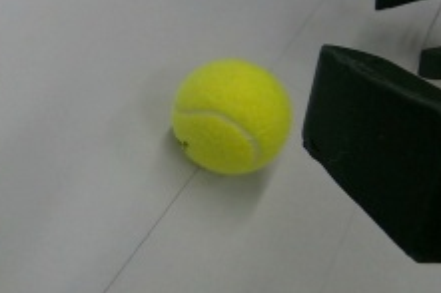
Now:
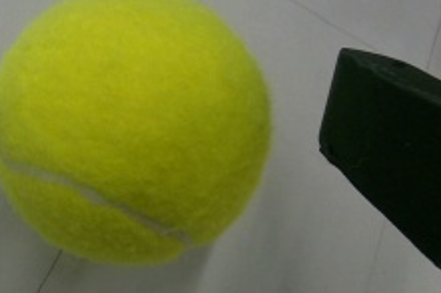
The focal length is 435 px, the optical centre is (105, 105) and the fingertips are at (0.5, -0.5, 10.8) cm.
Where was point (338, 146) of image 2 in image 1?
[319, 141]
